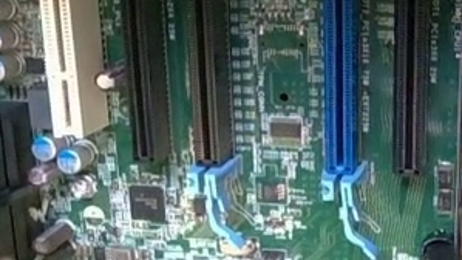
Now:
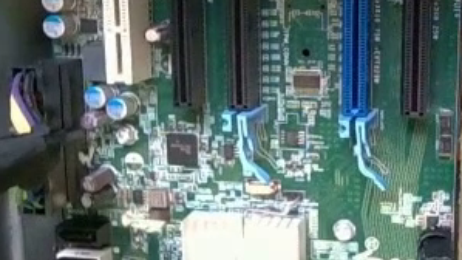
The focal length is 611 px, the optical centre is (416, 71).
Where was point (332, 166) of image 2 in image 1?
[317, 223]
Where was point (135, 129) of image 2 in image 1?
[93, 180]
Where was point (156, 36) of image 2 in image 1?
[110, 82]
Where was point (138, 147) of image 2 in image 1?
[97, 201]
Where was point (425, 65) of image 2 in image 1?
[421, 114]
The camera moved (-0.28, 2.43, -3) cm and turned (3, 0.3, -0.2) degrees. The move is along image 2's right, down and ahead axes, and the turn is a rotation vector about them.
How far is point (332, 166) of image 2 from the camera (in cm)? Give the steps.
In image 1: (317, 223)
Lens distortion: small
With the camera's turn undone = (317, 223) rotated by (-3, -0.3, 0.2) degrees = (312, 257)
Disparity in y = 257 - 166 = 91 px
Pixels from centre = 257 - 71 = 186 px
Depth = (focal length × move down - pixels from centre × move ahead) / disparity = (611 × 2.43 - 186 × (-3)) / 91 = (1484.73 - (-558)) / 91 = 2042.73 / 91 = 22.4 cm
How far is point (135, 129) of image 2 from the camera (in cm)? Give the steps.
In image 1: (93, 180)
Lens distortion: small
With the camera's turn undone = (93, 180) rotated by (-3, -0.3, 0.2) degrees = (85, 213)
Disparity in y = 213 - 129 = 84 px
Pixels from centre = 213 - 71 = 142 px
Depth = (focal length × move down - pixels from centre × move ahead) / disparity = (611 × 2.43 - 142 × (-3)) / 84 = (1484.73 - (-426)) / 84 = 1910.73 / 84 = 22.7 cm
